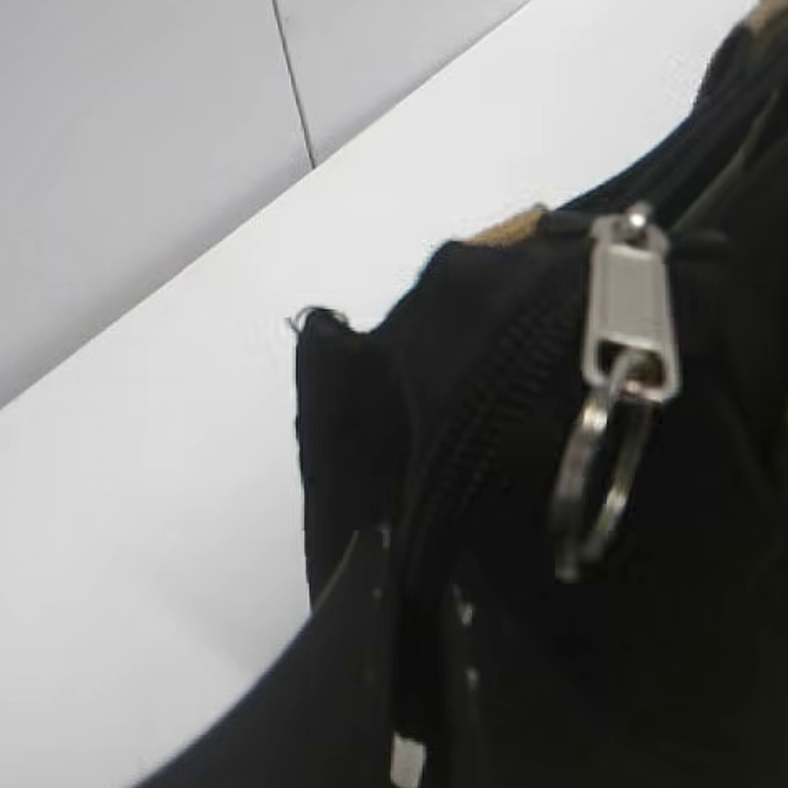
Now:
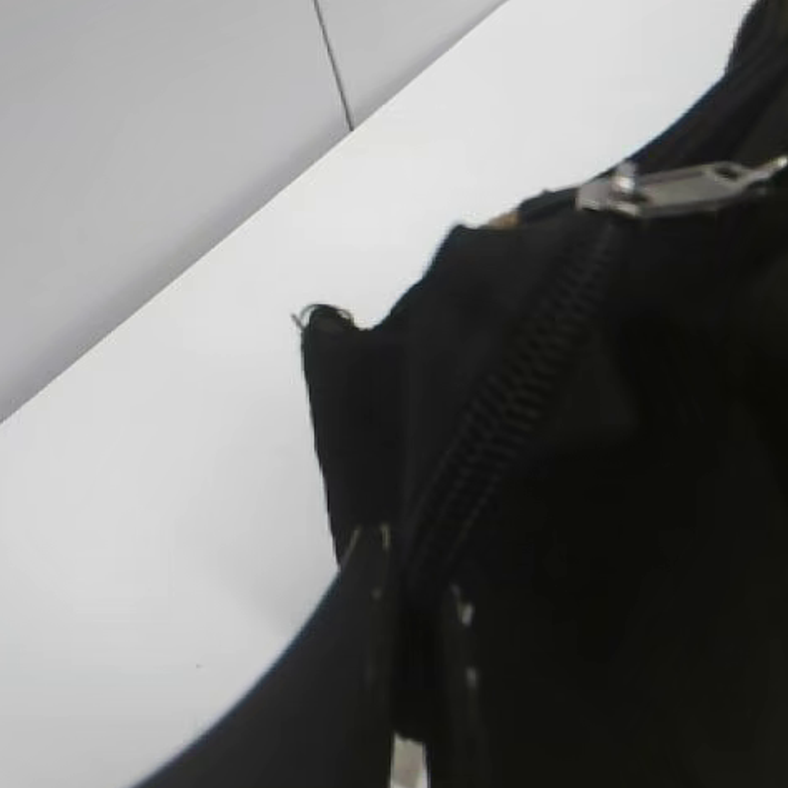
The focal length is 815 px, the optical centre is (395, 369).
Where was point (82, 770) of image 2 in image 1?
out of view
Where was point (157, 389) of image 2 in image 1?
[111, 420]
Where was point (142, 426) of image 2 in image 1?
[95, 458]
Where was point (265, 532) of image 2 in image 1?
[231, 570]
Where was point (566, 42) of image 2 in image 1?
[523, 91]
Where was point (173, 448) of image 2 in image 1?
[130, 481]
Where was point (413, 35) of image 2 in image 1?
[375, 77]
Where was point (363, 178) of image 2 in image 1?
[326, 213]
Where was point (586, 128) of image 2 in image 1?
[547, 172]
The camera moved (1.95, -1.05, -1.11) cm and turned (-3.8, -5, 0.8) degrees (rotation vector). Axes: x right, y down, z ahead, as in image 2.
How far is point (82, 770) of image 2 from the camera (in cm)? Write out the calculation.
Match in image 1: out of view, so can't triangulate
Estimated depth ≈ 28.9 cm
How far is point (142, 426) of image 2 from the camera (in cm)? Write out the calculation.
Match in image 1: (95, 458)
Lens distortion: small
With the camera's turn undone = (95, 458) rotated by (3.8, 5, -0.8) degrees = (176, 405)
Shift in x = 176 - 142 = 34 px
Pixels from centre = 176 - 395 = -219 px
Depth = (focal length × move right - pixels from centre × move ahead) / shift = (815 × 1.95 - (-219) × (-1.11)) / 34 = (1589.25 - 243.09) / 34 = 1346.16 / 34 = 39.6 cm
